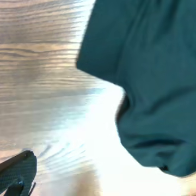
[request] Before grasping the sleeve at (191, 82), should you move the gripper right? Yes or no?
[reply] yes
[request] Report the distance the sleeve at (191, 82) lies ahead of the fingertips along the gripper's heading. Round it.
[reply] 21 cm more.
